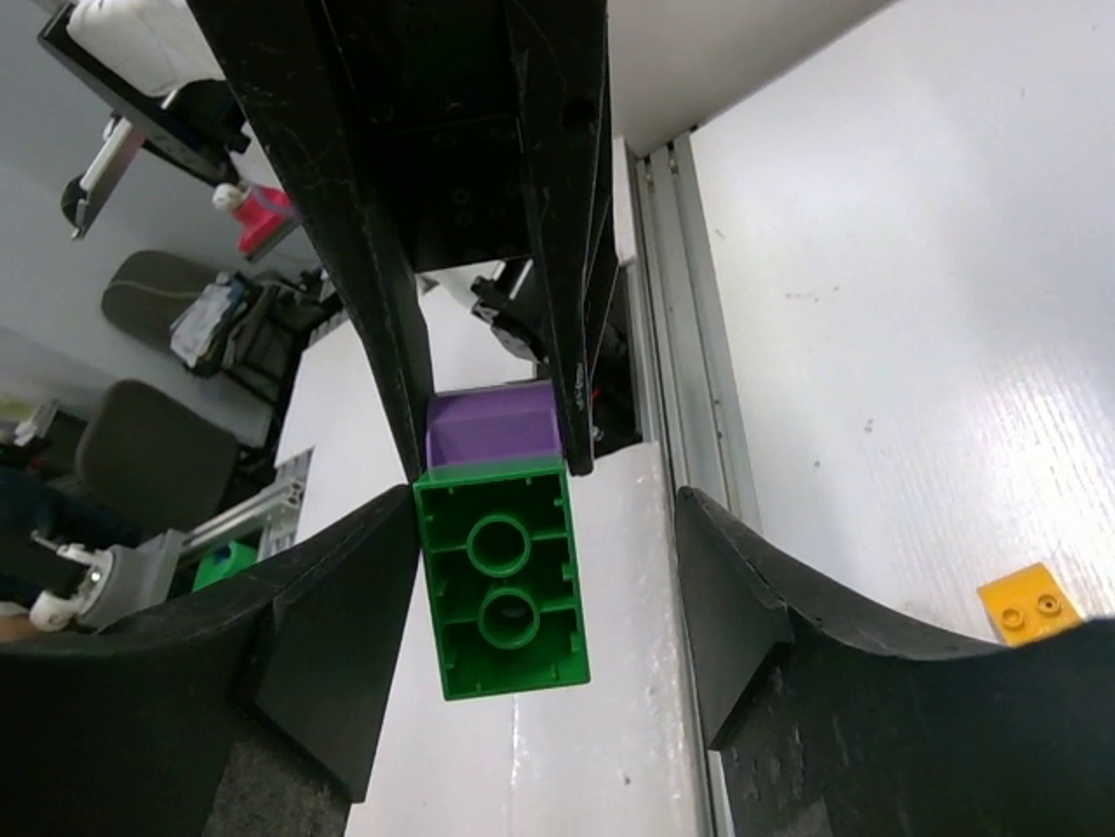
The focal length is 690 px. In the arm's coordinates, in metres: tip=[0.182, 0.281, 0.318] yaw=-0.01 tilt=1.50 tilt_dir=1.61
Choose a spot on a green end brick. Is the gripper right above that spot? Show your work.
Green end brick: pixel (493, 522)
Where the gripper would land: (545, 501)
Gap right in the image ≈ -0.011 m
Gap up in the image ≈ -0.004 m
Image right, in the arm's axes = (cos(yaw), sin(yaw)) = (cos(-0.01), sin(-0.01)) = (1.000, -0.010)
Image up, in the arm's axes = (-sin(yaw), cos(yaw)) = (0.010, 1.000)
Move = gap right × image right + gap up × image up = -0.011 × (1.000, -0.010) + (-0.004) × (0.010, 1.000) = (-0.011, -0.004) m
New position = tip + move = (0.182, 0.281) + (-0.011, -0.004) = (0.171, 0.277) m
Distance to move = √((-0.011)² + (-0.004)²) = 0.012 m
Lined up (within 0.02 m)? 0.012 < 0.02, so yes
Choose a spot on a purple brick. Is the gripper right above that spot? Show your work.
Purple brick: pixel (500, 422)
Where the gripper would land: (545, 501)
Gap right in the image ≈ -0.008 m
Gap up in the image ≈ 0.020 m
Image right, in the arm's axes = (cos(yaw), sin(yaw)) = (cos(-0.01), sin(-0.01)) = (1.000, -0.010)
Image up, in the arm's axes = (-sin(yaw), cos(yaw)) = (0.010, 1.000)
Move = gap right × image right + gap up × image up = -0.008 × (1.000, -0.010) + 0.020 × (0.010, 1.000) = (-0.008, 0.020) m
New position = tip + move = (0.182, 0.281) + (-0.008, 0.020) = (0.174, 0.301) m
Distance to move = √((-0.008)² + 0.020²) = 0.022 m
Lined up (within 0.02 m)? 0.022 ≥ 0.02, so no
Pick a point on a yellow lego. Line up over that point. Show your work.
Yellow lego: pixel (1028, 605)
Where the gripper would land: (545, 501)
Gap right in the image ≈ 0.072 m
Gap up in the image ≈ 0.038 m (measured parallel to the ground, though from here the point appears below the landing spot)
Image right, in the arm's axes = (cos(yaw), sin(yaw)) = (cos(-0.01), sin(-0.01)) = (1.000, -0.010)
Image up, in the arm's axes = (-sin(yaw), cos(yaw)) = (0.010, 1.000)
Move = gap right × image right + gap up × image up = 0.072 × (1.000, -0.010) + 0.038 × (0.010, 1.000) = (0.072, 0.037) m
New position = tip + move = (0.182, 0.281) + (0.072, 0.037) = (0.254, 0.318) m
Distance to move = √(0.072² + 0.037²) = 0.081 m
Already lined up (within 0.02 m)? 0.081 ≥ 0.02, so no
